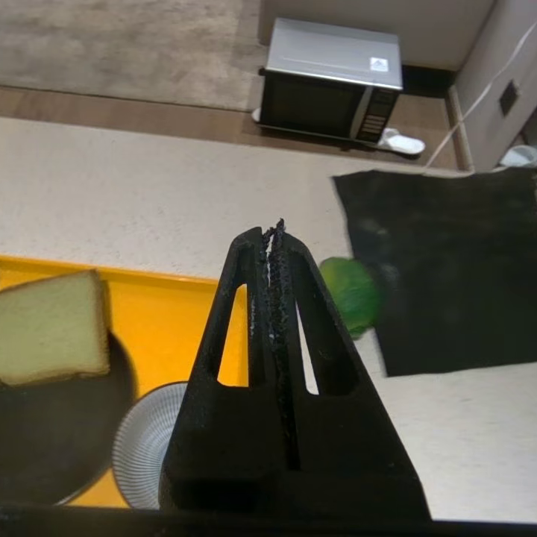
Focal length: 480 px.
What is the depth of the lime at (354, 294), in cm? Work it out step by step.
True span ≈ 7.8 cm
Edge pixels: (338, 256), (369, 328)
Apparent span = √((369 - 338)² + (328 - 256)²) = 78 px
Depth = focal length × true span / apparent span = 480 × 7.8 / 78 = 48.0 cm
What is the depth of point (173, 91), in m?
1.985
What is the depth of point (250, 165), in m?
0.646
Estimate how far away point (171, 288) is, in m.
0.533
